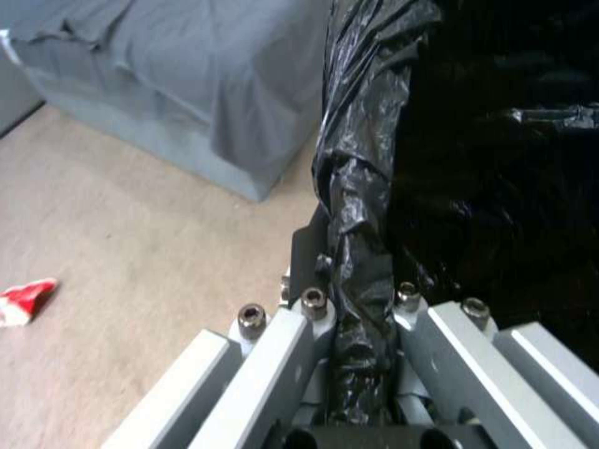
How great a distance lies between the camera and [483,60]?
0.529 ft

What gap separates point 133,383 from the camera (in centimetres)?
57.2

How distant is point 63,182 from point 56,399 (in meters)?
0.649

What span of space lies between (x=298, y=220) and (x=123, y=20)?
0.580m

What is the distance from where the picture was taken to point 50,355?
66.4 centimetres

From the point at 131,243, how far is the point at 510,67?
834mm

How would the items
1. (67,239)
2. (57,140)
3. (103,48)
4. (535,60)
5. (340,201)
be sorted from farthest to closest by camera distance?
(57,140) > (67,239) > (103,48) > (535,60) > (340,201)

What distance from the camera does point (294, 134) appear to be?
664 millimetres

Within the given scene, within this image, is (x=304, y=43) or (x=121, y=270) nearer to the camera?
(x=304, y=43)

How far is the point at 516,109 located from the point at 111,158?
1.151 meters

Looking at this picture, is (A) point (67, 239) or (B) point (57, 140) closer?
(A) point (67, 239)

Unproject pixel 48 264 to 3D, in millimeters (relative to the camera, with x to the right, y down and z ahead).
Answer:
(-687, 76, 826)

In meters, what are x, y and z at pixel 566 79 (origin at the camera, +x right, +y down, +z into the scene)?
(0.145, -0.060, 0.164)

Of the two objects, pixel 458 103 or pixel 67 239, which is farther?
pixel 67 239

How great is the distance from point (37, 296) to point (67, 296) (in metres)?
0.067

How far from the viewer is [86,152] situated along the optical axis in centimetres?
109.7

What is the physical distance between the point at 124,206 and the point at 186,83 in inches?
17.16

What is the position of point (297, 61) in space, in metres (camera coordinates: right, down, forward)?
(-0.004, -0.256, 0.624)

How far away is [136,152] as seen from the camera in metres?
1.009

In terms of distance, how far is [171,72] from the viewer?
1.972ft

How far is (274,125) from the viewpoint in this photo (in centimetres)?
58.8

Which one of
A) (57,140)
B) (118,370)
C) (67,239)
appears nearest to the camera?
(118,370)

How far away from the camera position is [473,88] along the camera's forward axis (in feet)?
0.555
